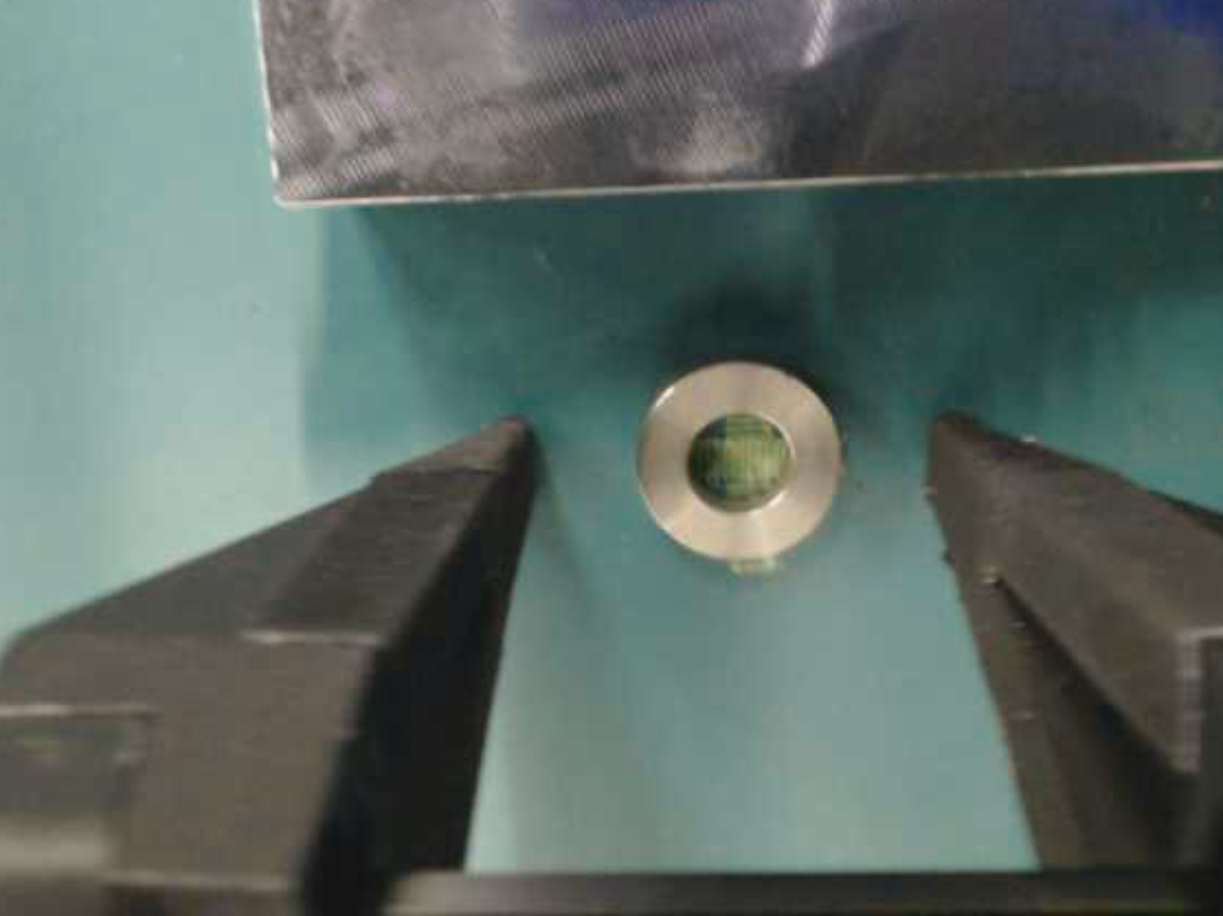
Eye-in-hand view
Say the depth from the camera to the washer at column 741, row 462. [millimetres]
168 mm
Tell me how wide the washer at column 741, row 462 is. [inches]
0.9 in
